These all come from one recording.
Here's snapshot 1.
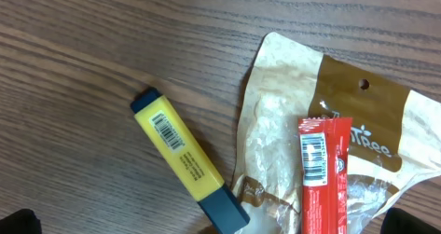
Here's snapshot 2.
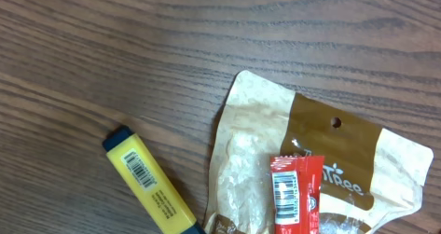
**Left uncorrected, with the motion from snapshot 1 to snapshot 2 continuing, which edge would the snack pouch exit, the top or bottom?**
bottom

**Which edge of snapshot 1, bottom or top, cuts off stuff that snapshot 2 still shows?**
top

